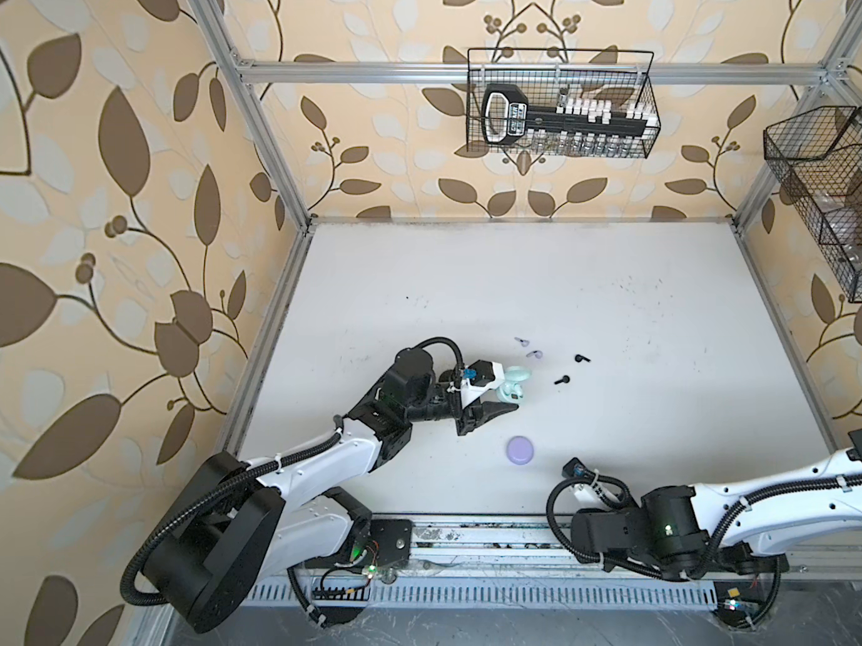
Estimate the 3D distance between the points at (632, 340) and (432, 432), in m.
0.462
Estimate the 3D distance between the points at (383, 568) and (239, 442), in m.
0.382
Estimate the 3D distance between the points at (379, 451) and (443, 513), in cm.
25.5
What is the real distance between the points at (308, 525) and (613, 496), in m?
0.432
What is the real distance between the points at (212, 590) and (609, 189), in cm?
106.1
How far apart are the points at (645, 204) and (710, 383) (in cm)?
49.3
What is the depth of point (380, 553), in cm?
74.0
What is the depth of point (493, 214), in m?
1.255
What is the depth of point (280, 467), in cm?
47.7
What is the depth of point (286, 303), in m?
1.085
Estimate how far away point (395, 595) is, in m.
0.714
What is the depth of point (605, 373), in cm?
94.8
